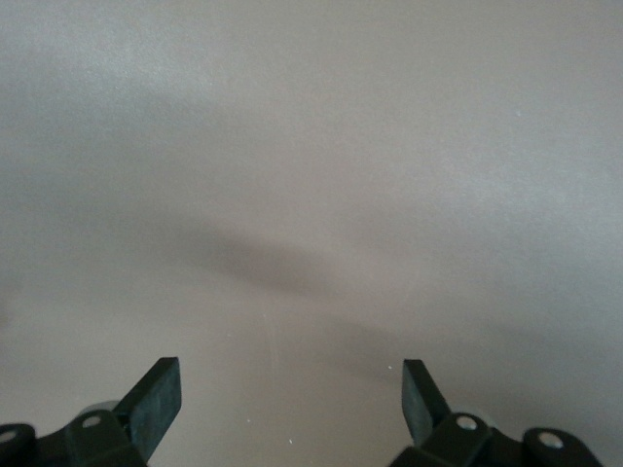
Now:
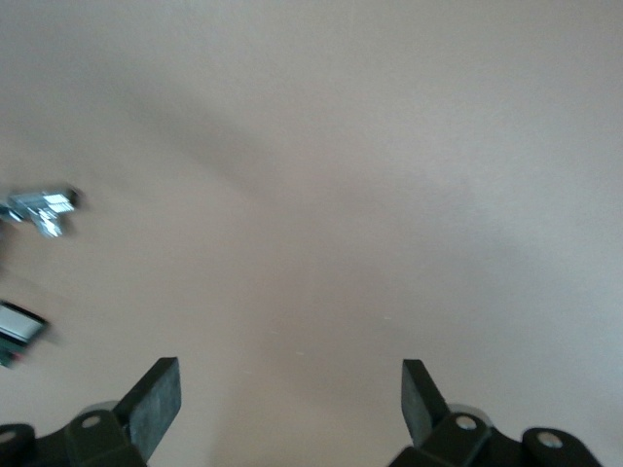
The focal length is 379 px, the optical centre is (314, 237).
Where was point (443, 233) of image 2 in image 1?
[419, 235]
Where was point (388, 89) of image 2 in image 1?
[283, 71]
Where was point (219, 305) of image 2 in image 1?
hidden
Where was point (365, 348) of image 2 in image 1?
[369, 416]
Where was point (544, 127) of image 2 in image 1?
[506, 57]
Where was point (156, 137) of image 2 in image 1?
[30, 210]
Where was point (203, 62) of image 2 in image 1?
[56, 106]
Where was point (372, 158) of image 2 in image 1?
[291, 162]
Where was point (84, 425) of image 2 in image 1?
on the gripper
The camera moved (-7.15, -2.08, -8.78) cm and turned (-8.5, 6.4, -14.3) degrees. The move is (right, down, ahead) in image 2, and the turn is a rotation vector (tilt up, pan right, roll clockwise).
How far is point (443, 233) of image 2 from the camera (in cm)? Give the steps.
Same point in image 1: (419, 235)
Lens distortion: small
Corrected for the turn = (419, 235) rotated by (8.5, -6.4, 14.3) degrees = (380, 200)
Shift in x = 380 - 443 = -63 px
Pixels from centre = 380 - 314 = 66 px
Depth = (focal length * move right - pixels from centre * move ahead) / shift = (379 * (-7.15) - 66 * (-8.78)) / (-63) = (-2709.85 - (-579.48)) / (-63) = -2130.37 / (-63) = 33.8 cm
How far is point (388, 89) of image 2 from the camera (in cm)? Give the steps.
Same point in image 1: (283, 71)
Lens distortion: small
Corrected for the turn = (283, 71) rotated by (8.5, -6.4, 14.3) degrees = (289, -11)
Shift in y = -11 - 89 = -100 px
Pixels from centre = -11 - 237 = -248 px
Depth = (focal length * move down - pixels from centre * move ahead) / shift = (379 * (-2.08) - (-248) * (-8.78)) / (-100) = (-788.32 - 2177.44) / (-100) = -2965.76 / (-100) = 29.7 cm
